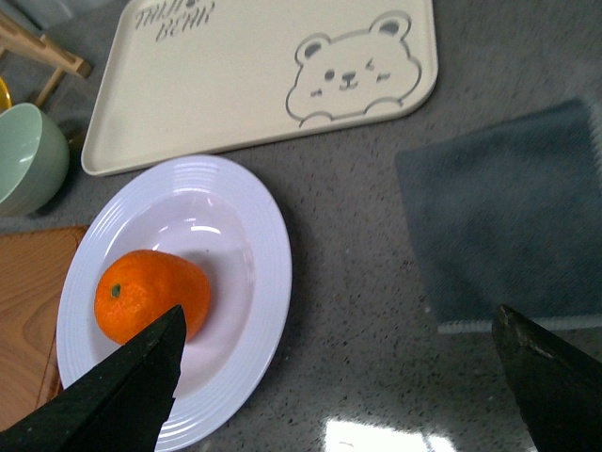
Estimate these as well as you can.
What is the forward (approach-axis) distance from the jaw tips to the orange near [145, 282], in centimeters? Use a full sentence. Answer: Counting only the direction the gripper points, the orange near [145, 282] is ahead of the jaw tips by 11.3 cm.
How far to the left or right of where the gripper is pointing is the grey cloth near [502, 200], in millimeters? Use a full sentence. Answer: The left/right displacement of the grey cloth near [502, 200] relative to the tool tip is 113 mm to the right.
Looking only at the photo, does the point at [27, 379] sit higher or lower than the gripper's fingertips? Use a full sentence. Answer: In the photo, the point at [27, 379] appears lower than the gripper's fingertips.
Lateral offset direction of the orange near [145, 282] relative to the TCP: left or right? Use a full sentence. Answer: To reach the orange near [145, 282], the hand has to go left.
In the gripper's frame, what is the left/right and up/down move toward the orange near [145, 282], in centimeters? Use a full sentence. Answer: To center the orange near [145, 282] on the tool axis, the gripper moves 10.8 cm to the left and 7.8 cm down.
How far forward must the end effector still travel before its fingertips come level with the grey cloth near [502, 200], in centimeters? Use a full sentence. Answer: The axial distance from the jaws to the grey cloth near [502, 200] is 12.8 cm.
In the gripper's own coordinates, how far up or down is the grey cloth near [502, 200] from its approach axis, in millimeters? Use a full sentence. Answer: The up/down offset of the grey cloth near [502, 200] from the tool axis, in gripper coordinates, is 27 mm down.
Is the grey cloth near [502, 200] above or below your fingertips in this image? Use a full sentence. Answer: In the image, the grey cloth near [502, 200] is above the fingertips.
